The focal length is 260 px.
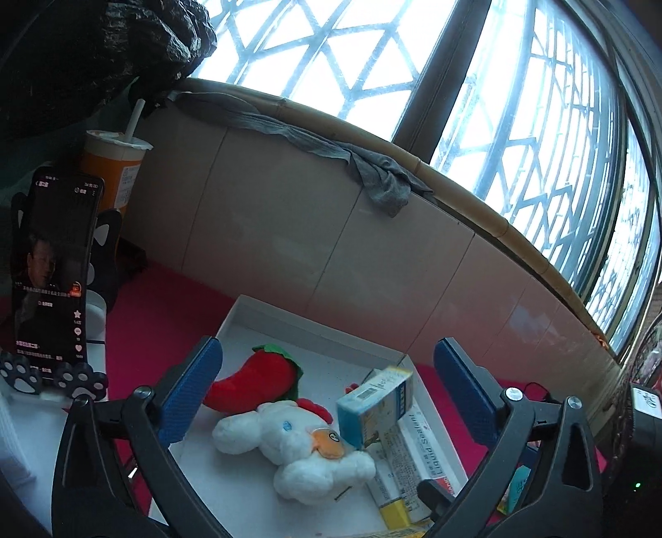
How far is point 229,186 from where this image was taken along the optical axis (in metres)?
0.309

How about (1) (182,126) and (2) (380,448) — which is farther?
(1) (182,126)

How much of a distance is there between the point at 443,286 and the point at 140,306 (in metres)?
0.437

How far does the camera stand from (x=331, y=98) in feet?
1.544

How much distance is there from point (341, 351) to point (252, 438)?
0.205m

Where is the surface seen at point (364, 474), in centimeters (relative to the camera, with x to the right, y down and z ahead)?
(2.4, 13.3, 12.7)

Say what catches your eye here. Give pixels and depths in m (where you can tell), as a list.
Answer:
- white plush toy [298, 447]: 0.134 m
- white tray [306, 327]: 0.324 m
- paw stand [80, 379]
- orange cup [114, 174]
- red plush chilli [253, 383]: 0.190 m

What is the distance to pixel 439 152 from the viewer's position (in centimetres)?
52.2

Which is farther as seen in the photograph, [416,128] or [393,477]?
[416,128]

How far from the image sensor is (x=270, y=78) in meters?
0.440

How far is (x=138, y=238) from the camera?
0.315m

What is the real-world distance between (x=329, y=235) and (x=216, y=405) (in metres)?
0.252

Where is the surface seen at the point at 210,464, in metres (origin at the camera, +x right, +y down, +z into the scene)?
(-0.087, 0.144, 0.135)

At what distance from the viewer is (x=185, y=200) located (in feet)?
1.008

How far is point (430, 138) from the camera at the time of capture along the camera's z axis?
1.371 ft

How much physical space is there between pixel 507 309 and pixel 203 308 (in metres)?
0.541

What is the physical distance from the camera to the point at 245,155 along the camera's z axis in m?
0.297

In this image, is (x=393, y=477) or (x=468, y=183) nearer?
(x=393, y=477)
